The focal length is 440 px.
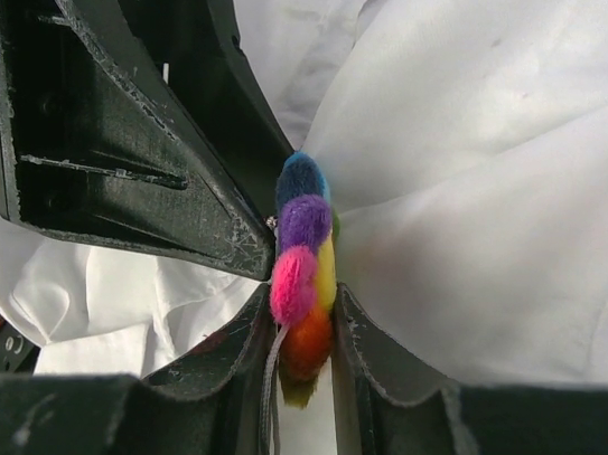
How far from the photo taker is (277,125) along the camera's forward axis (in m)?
0.172

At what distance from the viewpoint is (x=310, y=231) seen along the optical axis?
107 mm

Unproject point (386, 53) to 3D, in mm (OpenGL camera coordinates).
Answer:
(34, 71, -177)

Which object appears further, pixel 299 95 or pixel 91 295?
pixel 91 295

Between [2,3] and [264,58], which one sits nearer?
[2,3]

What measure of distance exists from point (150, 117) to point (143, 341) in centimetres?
13.4

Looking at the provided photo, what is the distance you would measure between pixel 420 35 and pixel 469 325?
0.112 m

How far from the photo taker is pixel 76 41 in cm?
12.4

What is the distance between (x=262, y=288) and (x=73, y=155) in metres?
0.070

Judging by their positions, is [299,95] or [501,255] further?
[299,95]

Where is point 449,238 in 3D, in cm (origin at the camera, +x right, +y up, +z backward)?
(4.6, -0.4, -13.7)

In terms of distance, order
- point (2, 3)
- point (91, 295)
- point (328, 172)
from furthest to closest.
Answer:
1. point (91, 295)
2. point (328, 172)
3. point (2, 3)

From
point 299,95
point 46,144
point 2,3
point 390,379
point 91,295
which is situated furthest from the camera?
point 91,295

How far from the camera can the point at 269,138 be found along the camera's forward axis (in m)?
0.165

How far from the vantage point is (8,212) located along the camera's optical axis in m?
0.133

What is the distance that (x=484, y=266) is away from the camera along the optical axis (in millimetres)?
128

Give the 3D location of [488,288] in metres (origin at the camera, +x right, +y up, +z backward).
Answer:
(0.054, -0.018, -0.125)

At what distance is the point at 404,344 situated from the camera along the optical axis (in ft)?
0.433

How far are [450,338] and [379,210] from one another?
2.02 inches

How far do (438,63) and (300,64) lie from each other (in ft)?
0.237

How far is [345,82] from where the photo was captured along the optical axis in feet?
0.610

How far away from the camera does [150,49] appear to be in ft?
0.535

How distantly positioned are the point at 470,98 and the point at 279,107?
0.091 m
